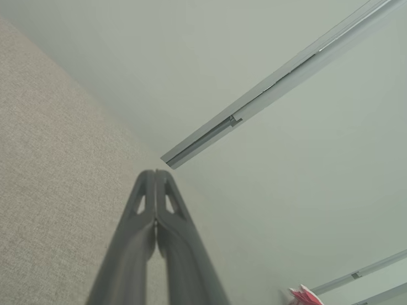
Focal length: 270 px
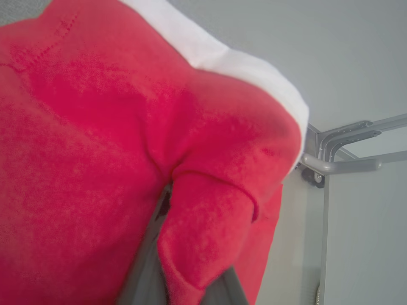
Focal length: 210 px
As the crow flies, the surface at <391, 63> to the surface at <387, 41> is 2.3 inches.
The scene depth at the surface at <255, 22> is 18.7 inches.
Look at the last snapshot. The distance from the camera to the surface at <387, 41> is 18.2 inches.
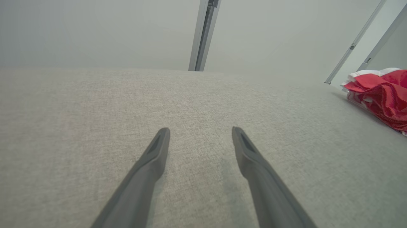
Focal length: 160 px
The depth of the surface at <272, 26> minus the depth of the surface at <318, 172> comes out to 18.7 inches.
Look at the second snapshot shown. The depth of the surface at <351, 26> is 17.8 inches.
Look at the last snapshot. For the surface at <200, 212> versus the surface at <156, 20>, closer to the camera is the surface at <200, 212>.
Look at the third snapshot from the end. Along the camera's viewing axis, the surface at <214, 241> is 17.1 inches out.
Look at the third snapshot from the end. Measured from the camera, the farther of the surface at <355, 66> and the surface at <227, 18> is the surface at <355, 66>.
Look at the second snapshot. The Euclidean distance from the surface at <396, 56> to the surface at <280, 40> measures 9.4 inches.
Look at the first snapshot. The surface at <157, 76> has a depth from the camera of 25.9 inches.
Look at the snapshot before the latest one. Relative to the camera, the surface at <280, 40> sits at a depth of 19.7 inches.
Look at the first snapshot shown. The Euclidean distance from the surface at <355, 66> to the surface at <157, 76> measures 19.7 inches.
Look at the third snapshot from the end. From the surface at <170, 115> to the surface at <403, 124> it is 26.2 inches.
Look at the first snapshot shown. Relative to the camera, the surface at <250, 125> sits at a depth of 31.3 inches.
